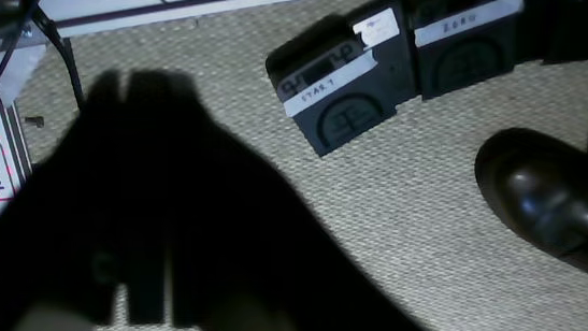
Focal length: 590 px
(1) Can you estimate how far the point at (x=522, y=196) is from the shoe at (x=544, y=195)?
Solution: 2 centimeters
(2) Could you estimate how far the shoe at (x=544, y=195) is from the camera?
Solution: 72 centimeters
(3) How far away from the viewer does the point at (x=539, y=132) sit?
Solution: 76 centimeters
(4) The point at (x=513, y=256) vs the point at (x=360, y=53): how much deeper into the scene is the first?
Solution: 23 centimeters
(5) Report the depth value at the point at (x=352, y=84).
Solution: 64 centimeters
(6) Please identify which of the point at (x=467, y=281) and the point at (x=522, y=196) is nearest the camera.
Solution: the point at (x=522, y=196)
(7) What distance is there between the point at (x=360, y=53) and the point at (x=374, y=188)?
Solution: 19 centimeters
